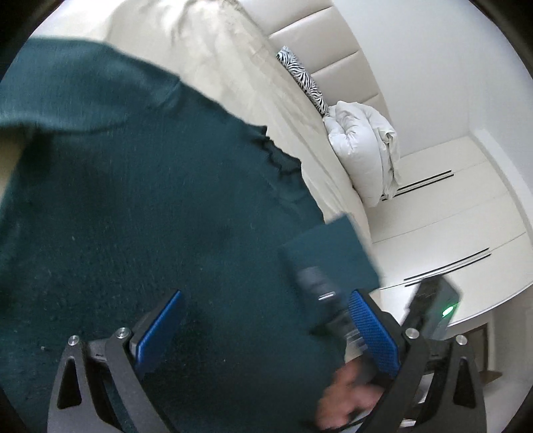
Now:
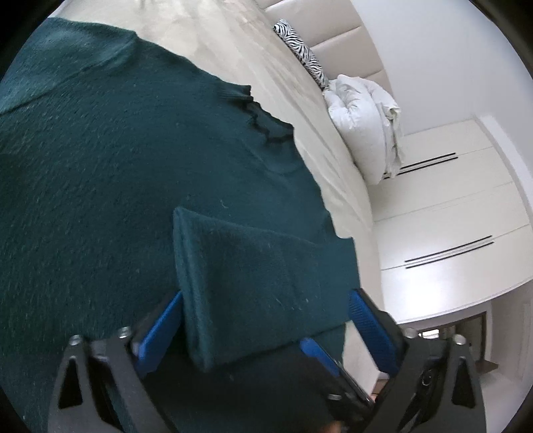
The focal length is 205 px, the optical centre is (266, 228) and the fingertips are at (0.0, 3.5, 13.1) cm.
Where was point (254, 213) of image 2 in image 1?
[273, 231]
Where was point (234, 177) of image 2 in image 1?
[257, 204]
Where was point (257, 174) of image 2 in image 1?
[274, 202]
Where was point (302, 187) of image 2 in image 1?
[308, 212]
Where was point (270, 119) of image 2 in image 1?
[282, 154]
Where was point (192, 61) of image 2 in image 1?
[222, 104]
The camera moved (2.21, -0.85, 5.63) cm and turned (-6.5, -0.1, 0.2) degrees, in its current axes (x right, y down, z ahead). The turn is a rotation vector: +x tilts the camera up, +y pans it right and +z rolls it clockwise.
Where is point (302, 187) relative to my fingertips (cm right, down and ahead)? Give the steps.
Same point in image 1: (308, 212)
Lens distortion: small
With the camera's turn undone = (308, 212) rotated by (6.5, 0.1, -0.2) degrees = (309, 188)
Shift in x = 309 - 302 = 7 px, too small to triangulate
Depth by eye ≈ 30.9 cm
Right of the camera ≈ 5.5 cm
Down from the camera ≈ -6.4 cm
Offset = (right, down, depth) - fingertips = (5.5, -6.4, 30.9) - (0.0, 3.5, 13.1) = (5.5, -9.9, 17.8) cm
Is that point where the fingertips would close? no
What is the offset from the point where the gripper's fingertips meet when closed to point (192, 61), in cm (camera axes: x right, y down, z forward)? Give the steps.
Same point in image 1: (222, 104)
Lens distortion: too large to triangulate
Depth by eye ≈ 17.6 cm
Right of the camera ≈ -9.1 cm
Down from the camera ≈ -20.5 cm
Offset = (right, down, depth) - fingertips = (-9.1, -20.5, 17.6) - (0.0, 3.5, 13.1) = (-9.1, -24.0, 4.5) cm
Is that point where the fingertips would close? no
